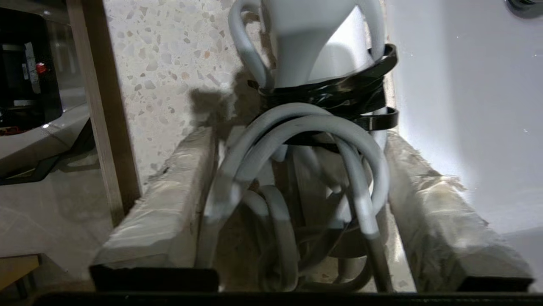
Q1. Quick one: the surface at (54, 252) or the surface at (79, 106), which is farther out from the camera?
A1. The surface at (54, 252).

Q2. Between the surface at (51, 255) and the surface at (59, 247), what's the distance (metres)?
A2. 0.040 meters.

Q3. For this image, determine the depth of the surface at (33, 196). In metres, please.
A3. 0.907 meters.

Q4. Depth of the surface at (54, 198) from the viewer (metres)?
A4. 0.910 meters.

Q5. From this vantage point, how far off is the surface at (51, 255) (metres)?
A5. 0.929 meters.

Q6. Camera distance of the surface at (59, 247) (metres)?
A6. 0.928 meters.

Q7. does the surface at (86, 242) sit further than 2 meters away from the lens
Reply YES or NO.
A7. NO.

